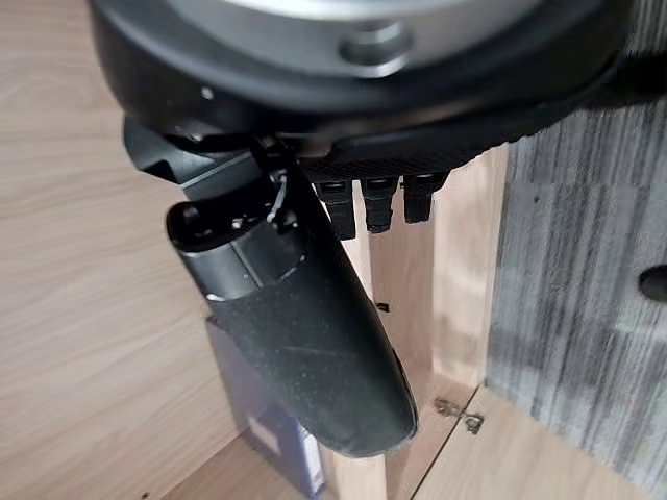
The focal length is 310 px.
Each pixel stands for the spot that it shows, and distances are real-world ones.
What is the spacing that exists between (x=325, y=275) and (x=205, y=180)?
31 mm

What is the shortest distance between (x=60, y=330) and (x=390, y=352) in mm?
467

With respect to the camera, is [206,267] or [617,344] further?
[617,344]

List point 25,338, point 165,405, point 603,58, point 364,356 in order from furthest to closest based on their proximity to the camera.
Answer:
point 165,405 → point 25,338 → point 364,356 → point 603,58

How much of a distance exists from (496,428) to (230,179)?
0.762 m

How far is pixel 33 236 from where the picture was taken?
1.164 ft

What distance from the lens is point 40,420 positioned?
15.31 inches

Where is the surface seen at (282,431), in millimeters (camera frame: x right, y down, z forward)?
(-75, 260, 478)

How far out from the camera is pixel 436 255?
2.113 ft

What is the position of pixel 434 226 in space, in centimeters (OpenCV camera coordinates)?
(20.2, -6.7, 62.5)

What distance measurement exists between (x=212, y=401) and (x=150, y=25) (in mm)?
639

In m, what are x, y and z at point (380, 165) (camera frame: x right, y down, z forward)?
(0.012, -0.023, 0.075)

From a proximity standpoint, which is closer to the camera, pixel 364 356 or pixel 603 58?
pixel 603 58

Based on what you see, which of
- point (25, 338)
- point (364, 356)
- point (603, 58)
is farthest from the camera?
point (25, 338)

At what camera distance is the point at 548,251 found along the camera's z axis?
57.8cm

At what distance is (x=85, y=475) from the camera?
0.440m

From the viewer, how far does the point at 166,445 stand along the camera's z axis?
0.525 m

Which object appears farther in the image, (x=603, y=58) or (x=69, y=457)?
(x=69, y=457)

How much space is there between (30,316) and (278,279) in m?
0.457

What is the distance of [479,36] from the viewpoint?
43 mm

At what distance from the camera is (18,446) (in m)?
0.376

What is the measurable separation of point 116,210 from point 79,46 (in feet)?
0.611

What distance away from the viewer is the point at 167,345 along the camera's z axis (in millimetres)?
494
